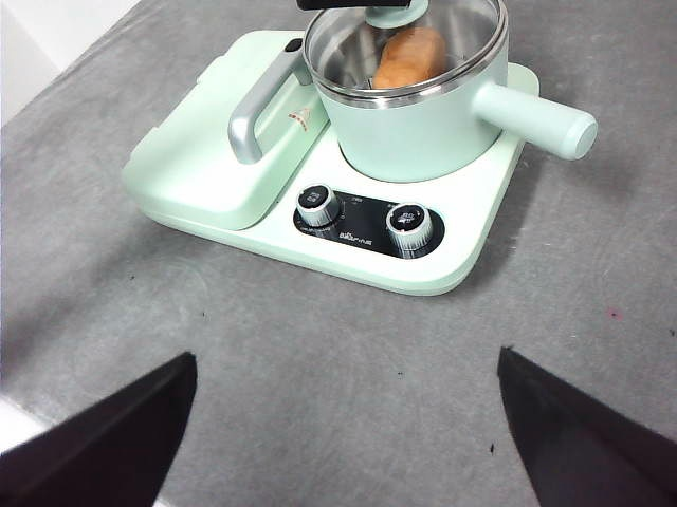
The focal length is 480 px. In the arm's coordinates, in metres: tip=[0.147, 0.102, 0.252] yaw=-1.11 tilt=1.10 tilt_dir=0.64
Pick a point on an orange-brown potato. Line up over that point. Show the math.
Orange-brown potato: at (415, 55)
Spot straight below the gripper: below the picture
Offset right in the picture ≈ 0.024 m
Offset up in the picture ≈ 0.301 m
Picture right, in the arm's axes = (cos(yaw), sin(yaw)) = (cos(-1.11), sin(-1.11)) = (0.445, -0.896)
Picture up, in the arm's axes = (-sin(yaw), cos(yaw)) = (0.896, 0.445)
Move = offset right × picture right + offset up × picture up = 0.024 × (0.445, -0.896) + 0.301 × (0.896, 0.445) = (0.280, 0.112) m
Target = tip + move = (0.147, 0.102) + (0.280, 0.112) = (0.427, 0.214) m
Length of the move = √(0.280² + 0.112²) = 0.302 m
Lined up already (within 0.02 m)? 0.302 ≥ 0.02, so no
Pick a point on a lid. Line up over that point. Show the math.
Lid: at (332, 53)
Spot straight below the gripper: below the picture
Offset right in the picture ≈ -0.043 m
Offset up in the picture ≈ 0.333 m
Picture right, in the arm's axes = (cos(yaw), sin(yaw)) = (cos(-1.11), sin(-1.11)) = (0.445, -0.896)
Picture up, in the arm's axes = (-sin(yaw), cos(yaw)) = (0.896, 0.445)
Move = offset right × picture right + offset up × picture up = -0.043 × (0.445, -0.896) + 0.333 × (0.896, 0.445) = (0.279, 0.187) m
Target = tip + move = (0.147, 0.102) + (0.279, 0.187) = (0.426, 0.289) m
Length of the move = √(0.279² + 0.187²) = 0.336 m
Lined up already (within 0.02 m)? 0.336 ≥ 0.02, so no
